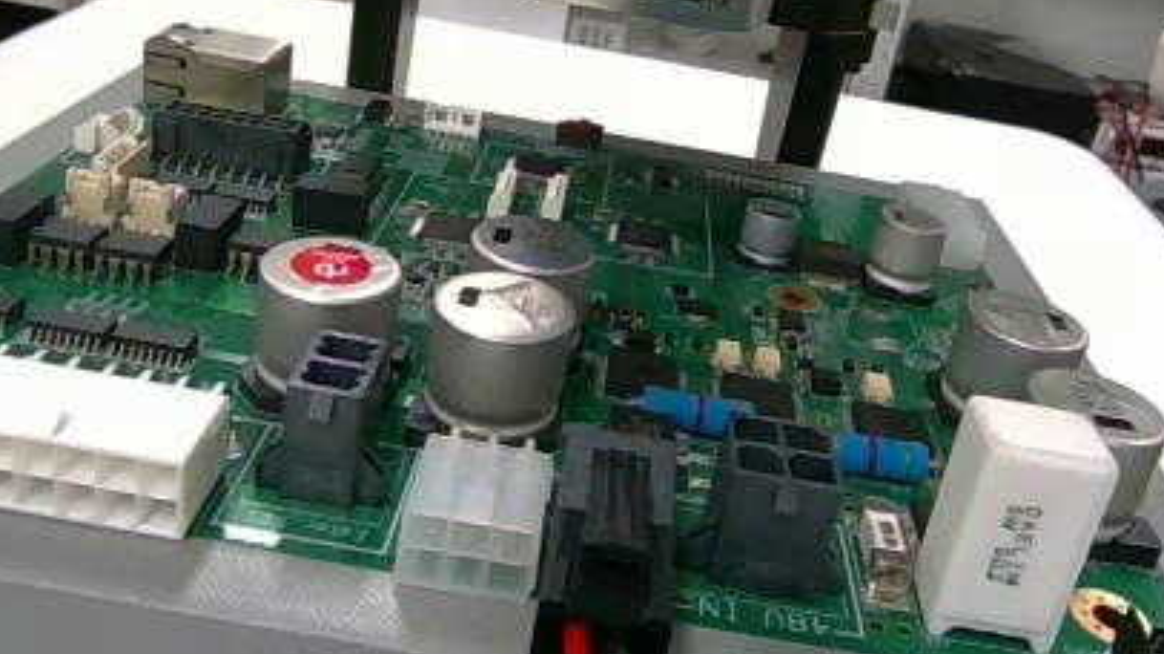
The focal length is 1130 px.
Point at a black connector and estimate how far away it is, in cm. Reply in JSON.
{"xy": [781, 520], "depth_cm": 11.9}
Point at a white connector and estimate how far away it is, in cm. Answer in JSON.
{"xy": [477, 532], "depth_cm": 11.3}
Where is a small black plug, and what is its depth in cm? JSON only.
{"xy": [612, 537], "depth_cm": 11.4}
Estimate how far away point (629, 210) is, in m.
0.219
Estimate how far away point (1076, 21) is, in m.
2.921
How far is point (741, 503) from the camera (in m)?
0.118
